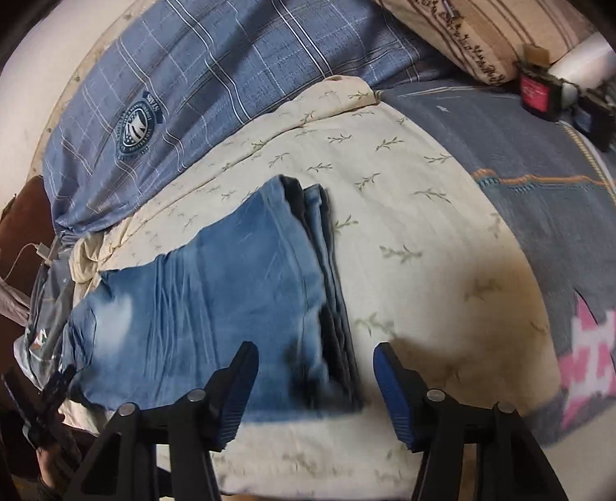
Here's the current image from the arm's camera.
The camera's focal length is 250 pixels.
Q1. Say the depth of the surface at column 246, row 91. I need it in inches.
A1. about 14.1 inches

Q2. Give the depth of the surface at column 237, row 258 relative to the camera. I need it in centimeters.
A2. about 20.4 centimeters

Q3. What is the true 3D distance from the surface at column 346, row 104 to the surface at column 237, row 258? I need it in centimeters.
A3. about 22.1 centimeters

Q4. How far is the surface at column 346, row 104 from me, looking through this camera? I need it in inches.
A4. about 10.5 inches

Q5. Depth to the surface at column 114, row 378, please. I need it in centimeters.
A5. about 22.4 centimeters

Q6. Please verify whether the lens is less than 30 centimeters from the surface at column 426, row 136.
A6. yes

